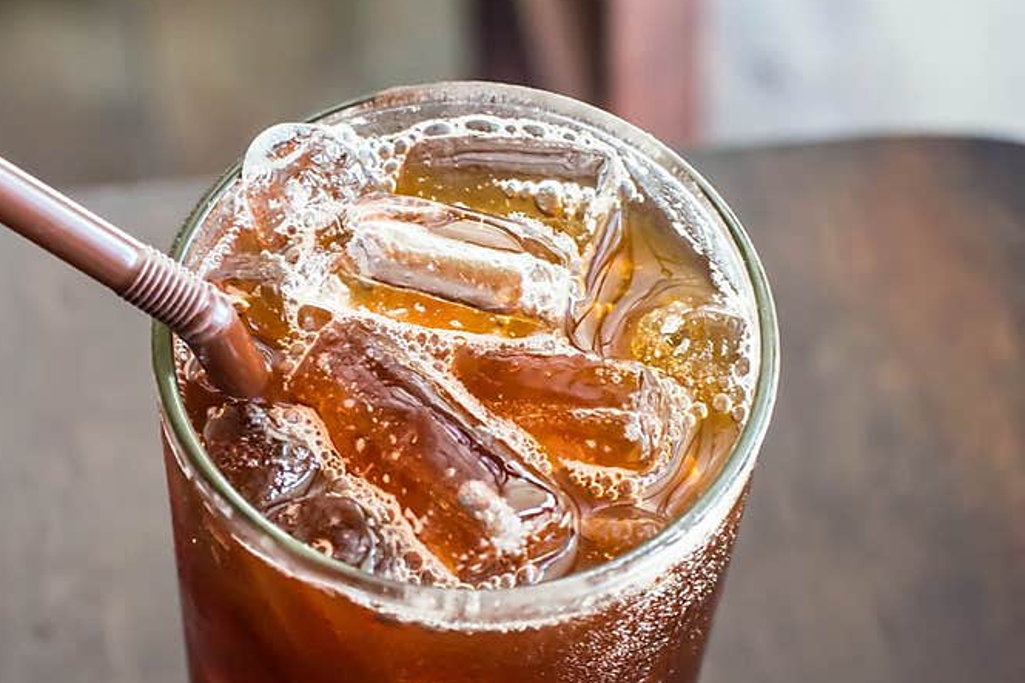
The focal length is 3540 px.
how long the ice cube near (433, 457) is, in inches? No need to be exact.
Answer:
Around 2 inches, longest side.
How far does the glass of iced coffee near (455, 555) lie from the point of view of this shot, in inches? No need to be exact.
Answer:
About 19 inches from the camera.
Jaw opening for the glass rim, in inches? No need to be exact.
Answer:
About 3 inches, judging by the image.
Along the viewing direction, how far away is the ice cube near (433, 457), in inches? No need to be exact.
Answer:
It's 19 inches away.
